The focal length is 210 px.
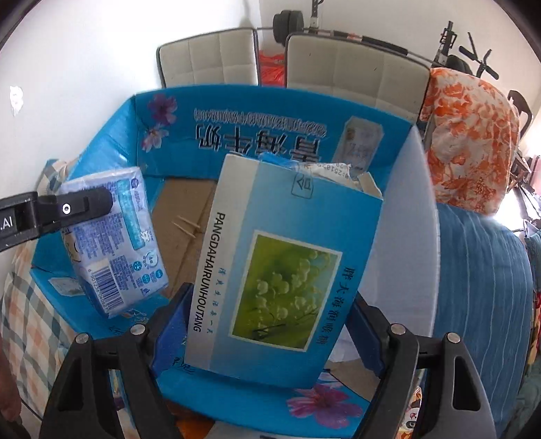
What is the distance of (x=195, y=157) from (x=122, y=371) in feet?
0.851

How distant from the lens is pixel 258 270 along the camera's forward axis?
0.085m

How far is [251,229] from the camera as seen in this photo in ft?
0.274

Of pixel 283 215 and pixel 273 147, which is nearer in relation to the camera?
pixel 283 215

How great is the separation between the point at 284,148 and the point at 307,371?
0.211 metres

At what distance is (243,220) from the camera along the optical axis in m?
0.083

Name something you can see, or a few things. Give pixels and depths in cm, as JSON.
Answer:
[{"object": "blue-and-white cardboard medicine box", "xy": [279, 267], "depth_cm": 8.5}]

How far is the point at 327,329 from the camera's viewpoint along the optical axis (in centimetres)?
8.9

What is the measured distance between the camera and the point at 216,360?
3.42 inches

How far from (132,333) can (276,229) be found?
71 millimetres

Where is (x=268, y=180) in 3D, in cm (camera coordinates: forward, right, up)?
(8.2, -0.1, 1.5)

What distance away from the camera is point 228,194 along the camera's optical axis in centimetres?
8.2

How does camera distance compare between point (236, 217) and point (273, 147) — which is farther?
point (273, 147)

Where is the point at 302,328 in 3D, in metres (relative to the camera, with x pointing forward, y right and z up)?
(0.088, 0.015, -0.050)

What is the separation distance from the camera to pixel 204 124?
0.751 ft

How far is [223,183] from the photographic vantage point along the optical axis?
82mm

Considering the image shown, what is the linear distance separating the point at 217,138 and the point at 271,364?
0.769 ft
